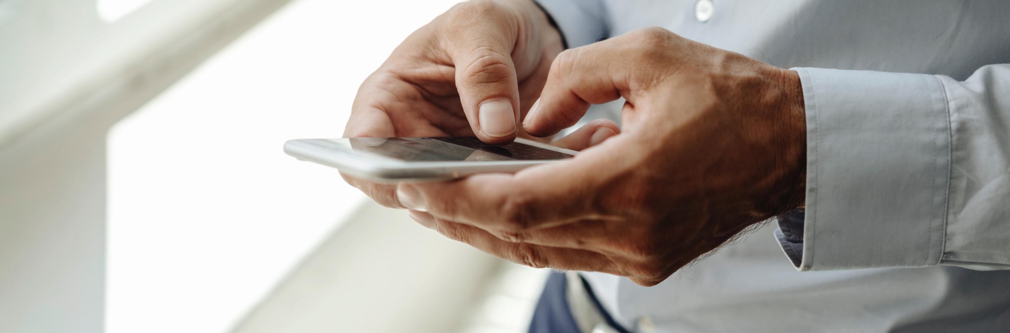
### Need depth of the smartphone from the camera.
30.0 centimetres

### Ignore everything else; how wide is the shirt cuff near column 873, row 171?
6.2 centimetres

